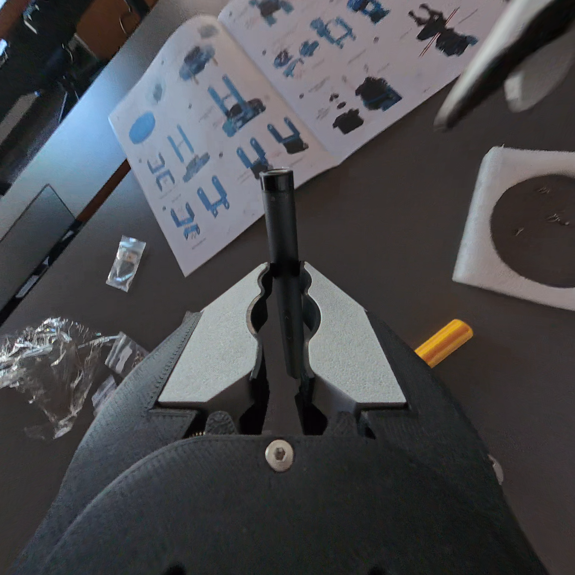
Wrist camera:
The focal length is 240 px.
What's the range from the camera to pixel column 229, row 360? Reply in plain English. From the viewpoint of this photo, pixel column 229, row 360 is 75 millimetres away.
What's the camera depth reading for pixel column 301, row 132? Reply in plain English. The camera's distance to pixel column 301, row 132 comes out to 260 millimetres.
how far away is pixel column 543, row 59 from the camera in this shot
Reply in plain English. Seen from the camera, pixel column 543, row 59 lies at a depth of 108 millimetres.
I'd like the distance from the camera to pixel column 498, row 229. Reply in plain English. Along the camera's viewing axis, pixel column 498, row 229 is 204 millimetres out.
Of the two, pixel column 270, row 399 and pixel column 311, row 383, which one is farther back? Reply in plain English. From the camera's viewpoint, the farther of pixel column 270, row 399 and pixel column 311, row 383 is pixel column 270, row 399.
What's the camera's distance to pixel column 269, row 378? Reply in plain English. Looking through the camera, pixel column 269, row 378 is about 234 millimetres away.
